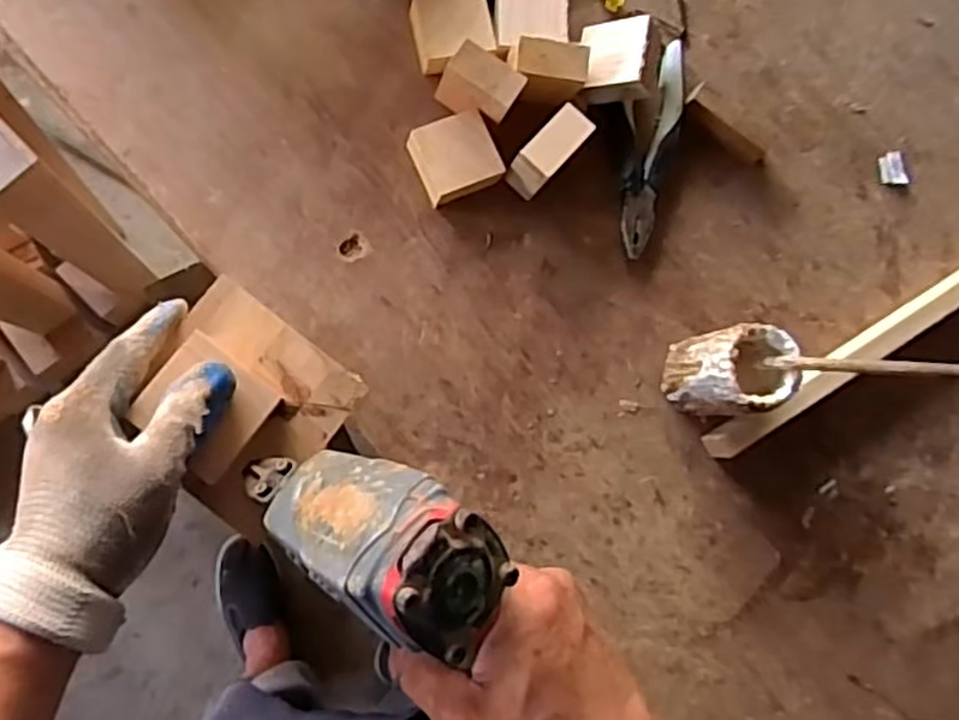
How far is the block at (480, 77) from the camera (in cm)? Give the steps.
Opposite edges: (445, 65), (510, 109)
True span ≈ 6.2 cm
Apparent span = √((510 - 445)² + (109 - 65)²) = 78 px
Focal length ≈ 780 px
Depth = focal length · true span / apparent span = 780 · 6.2 / 78 = 62.0 cm
